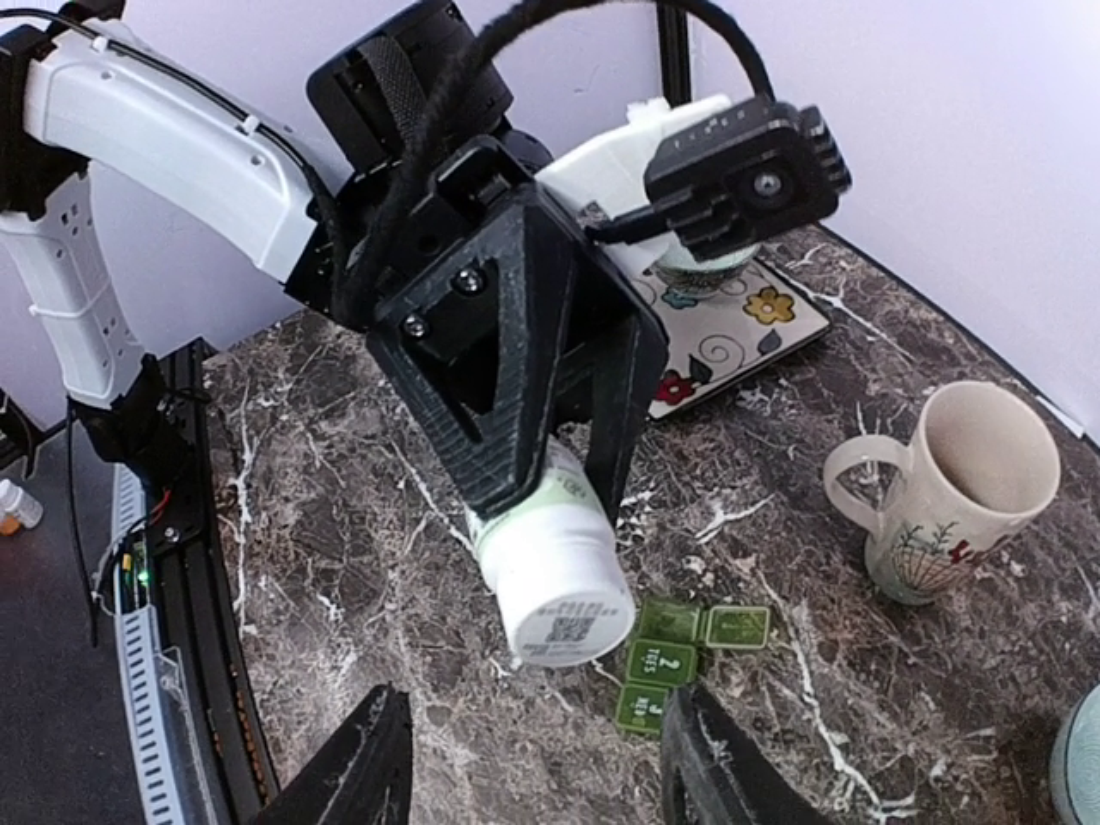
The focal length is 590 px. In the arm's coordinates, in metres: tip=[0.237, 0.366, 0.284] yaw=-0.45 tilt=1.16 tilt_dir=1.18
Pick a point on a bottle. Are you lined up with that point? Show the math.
Bottle: at (543, 554)
Spot straight below the gripper: (600, 798)
Error right in the picture ≈ 0.002 m
Error up in the picture ≈ 0.029 m
Picture right, in the arm's axes = (cos(yaw), sin(yaw)) = (cos(-0.45), sin(-0.45)) = (0.900, -0.435)
Picture up, in the arm's axes = (-sin(yaw), cos(yaw)) = (0.435, 0.900)
Move = error right × picture right + error up × picture up = 0.002 × (0.900, -0.435) + 0.029 × (0.435, 0.900) = (0.014, 0.025) m
New position = tip + move = (0.237, 0.366) + (0.014, 0.025) = (0.251, 0.391) m
Length of the move = √(0.014² + 0.025²) = 0.029 m
Lined up (within 0.02 m)? 0.029 ≥ 0.02, so no
